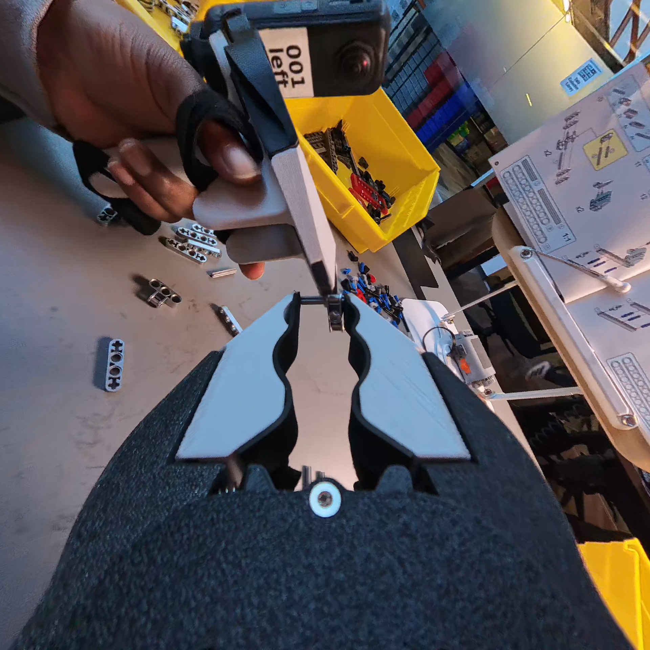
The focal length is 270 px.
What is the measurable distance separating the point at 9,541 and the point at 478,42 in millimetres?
5516

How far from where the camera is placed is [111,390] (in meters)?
0.151

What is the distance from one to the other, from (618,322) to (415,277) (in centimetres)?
27.3

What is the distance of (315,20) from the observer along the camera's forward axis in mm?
155

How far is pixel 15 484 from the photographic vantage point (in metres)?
0.120

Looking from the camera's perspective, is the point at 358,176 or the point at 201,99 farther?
the point at 358,176

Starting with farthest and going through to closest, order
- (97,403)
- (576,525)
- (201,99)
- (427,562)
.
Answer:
(576,525)
(97,403)
(201,99)
(427,562)

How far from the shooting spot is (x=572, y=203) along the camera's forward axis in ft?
0.913

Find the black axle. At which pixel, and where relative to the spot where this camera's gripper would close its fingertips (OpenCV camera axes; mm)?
[311, 300], offset (-7, 2, -16)

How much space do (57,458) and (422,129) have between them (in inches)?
219.35

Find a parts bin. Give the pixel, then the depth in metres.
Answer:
(404, 218), 0.376 metres

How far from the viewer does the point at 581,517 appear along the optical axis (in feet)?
6.663

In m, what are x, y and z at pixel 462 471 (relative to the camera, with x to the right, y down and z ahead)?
(0.031, 0.033, 0.061)

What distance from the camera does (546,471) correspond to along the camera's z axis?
1.922 m

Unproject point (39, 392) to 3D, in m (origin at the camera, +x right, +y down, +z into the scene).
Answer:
(-0.143, 0.034, 0.137)

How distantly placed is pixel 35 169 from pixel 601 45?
527.2cm

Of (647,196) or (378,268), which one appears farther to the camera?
(378,268)

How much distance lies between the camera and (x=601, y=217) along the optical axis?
270 mm

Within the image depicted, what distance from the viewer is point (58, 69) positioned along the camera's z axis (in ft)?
0.433

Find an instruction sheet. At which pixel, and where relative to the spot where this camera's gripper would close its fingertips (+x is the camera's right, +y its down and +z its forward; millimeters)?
(580, 176), offset (255, -134, 120)
